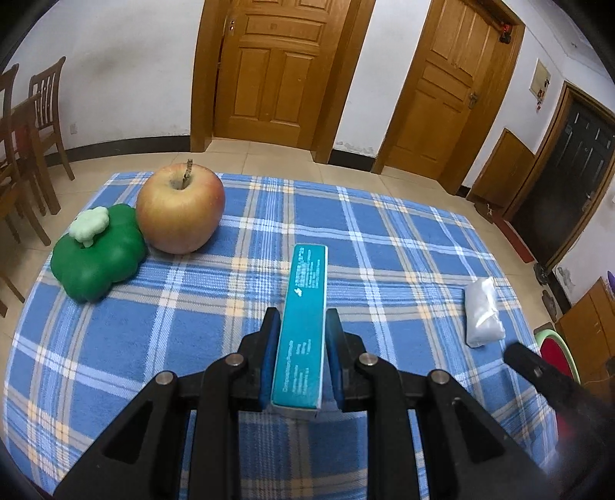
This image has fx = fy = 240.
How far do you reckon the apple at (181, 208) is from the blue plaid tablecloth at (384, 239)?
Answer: About 191 millimetres
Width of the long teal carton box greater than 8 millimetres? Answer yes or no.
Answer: Yes
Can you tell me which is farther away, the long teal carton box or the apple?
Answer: The apple
